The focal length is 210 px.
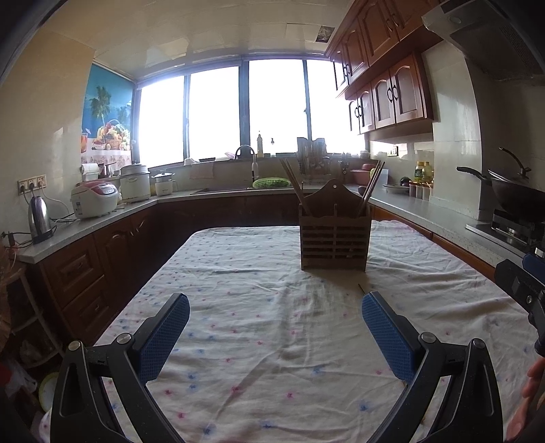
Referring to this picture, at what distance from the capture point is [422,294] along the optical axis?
31.6 centimetres

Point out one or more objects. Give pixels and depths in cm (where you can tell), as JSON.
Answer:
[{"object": "wooden utensil holder", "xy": [335, 237]}, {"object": "white tablecloth", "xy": [259, 293], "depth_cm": 38.5}]

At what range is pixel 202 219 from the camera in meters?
1.471

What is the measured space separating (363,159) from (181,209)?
1.690 metres

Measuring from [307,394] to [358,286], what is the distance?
10.02 inches

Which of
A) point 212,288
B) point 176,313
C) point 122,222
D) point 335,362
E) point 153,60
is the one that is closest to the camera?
point 176,313

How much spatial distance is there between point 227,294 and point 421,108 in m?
1.251

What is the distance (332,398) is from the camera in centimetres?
16.1

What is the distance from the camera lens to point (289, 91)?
6.009ft

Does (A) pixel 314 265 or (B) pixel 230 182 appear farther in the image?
(B) pixel 230 182

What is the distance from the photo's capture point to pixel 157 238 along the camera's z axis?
1376mm

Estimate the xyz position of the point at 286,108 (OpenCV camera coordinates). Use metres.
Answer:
(0.161, -1.184, 1.872)

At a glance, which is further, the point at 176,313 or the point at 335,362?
the point at 335,362

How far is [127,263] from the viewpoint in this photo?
3.407 ft

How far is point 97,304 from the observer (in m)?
0.768

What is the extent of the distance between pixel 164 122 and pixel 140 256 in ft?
5.058

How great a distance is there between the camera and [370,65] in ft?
3.648

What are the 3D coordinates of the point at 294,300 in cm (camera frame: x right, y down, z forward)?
(4.1, 11.7, 35.9)
